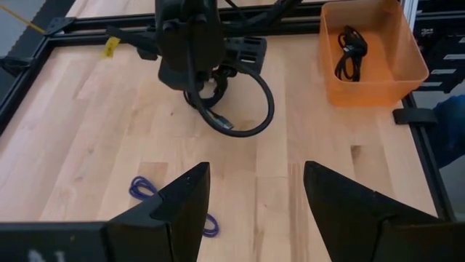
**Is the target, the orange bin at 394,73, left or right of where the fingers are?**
For the orange bin at 394,73, it's right.

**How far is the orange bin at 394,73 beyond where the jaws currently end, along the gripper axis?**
Roughly 31.1 cm ahead of the tips.

